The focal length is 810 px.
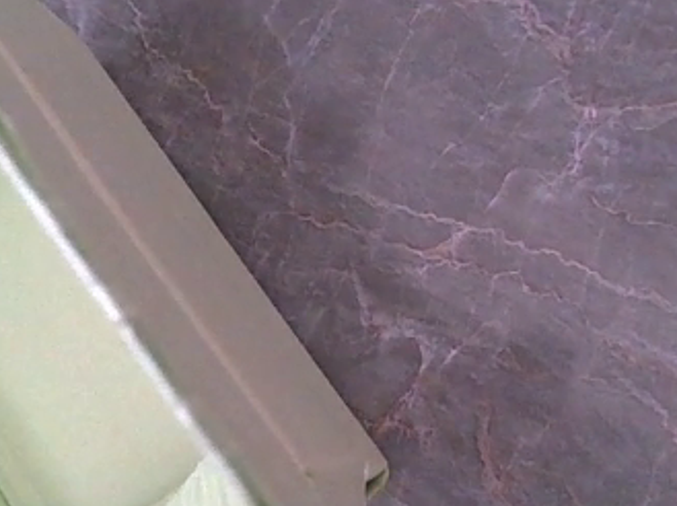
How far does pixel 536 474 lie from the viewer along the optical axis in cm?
20.1

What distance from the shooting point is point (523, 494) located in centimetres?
20.1

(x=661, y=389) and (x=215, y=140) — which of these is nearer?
(x=661, y=389)

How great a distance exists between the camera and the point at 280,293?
22.2 cm

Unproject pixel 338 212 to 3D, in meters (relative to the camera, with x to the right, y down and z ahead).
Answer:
(0.000, -0.011, 0.222)

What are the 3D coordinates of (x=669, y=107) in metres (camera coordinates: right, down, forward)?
(0.084, -0.036, 0.209)

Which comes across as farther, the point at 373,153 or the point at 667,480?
the point at 373,153

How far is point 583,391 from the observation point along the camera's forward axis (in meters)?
0.20

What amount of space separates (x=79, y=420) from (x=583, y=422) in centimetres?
13.9

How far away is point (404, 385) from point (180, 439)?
0.06 meters

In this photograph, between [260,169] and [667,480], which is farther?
[260,169]

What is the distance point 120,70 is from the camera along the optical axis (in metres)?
0.24

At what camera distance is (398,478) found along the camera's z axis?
0.21 meters

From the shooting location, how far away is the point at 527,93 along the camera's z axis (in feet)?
0.71

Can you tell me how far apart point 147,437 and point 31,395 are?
0.04 metres

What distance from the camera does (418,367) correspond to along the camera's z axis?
8.32 inches

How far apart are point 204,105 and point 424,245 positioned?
7.6cm

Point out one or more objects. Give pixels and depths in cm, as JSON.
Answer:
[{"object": "tray", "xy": [5, 369], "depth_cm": 23.3}]
